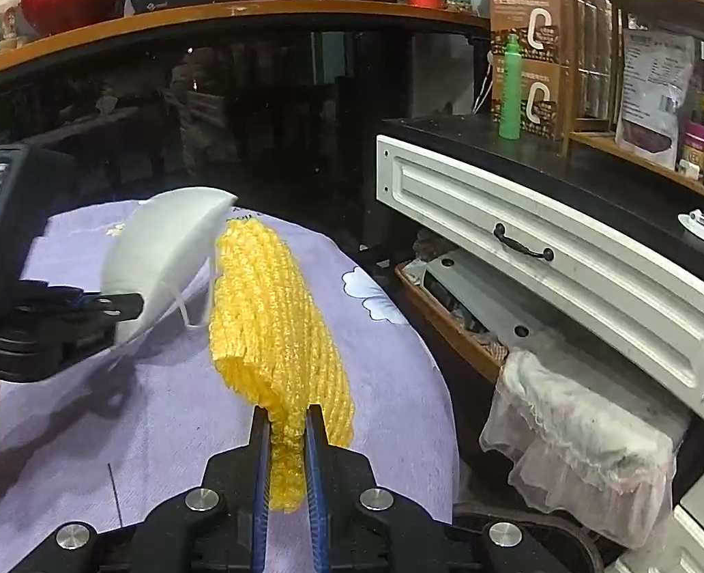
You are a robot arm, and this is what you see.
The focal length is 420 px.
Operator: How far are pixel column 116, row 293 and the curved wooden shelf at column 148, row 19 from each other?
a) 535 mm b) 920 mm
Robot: a
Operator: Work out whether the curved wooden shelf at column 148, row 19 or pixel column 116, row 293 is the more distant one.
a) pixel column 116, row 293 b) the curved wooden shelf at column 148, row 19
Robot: b
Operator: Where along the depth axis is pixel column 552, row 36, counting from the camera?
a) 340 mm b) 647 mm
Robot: b
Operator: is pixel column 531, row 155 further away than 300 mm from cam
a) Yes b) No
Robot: a
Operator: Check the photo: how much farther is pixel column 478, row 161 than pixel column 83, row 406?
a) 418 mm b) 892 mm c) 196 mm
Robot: a
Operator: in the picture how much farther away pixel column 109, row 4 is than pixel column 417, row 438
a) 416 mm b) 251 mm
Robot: a
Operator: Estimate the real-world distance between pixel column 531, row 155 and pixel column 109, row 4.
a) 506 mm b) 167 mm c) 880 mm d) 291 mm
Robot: c
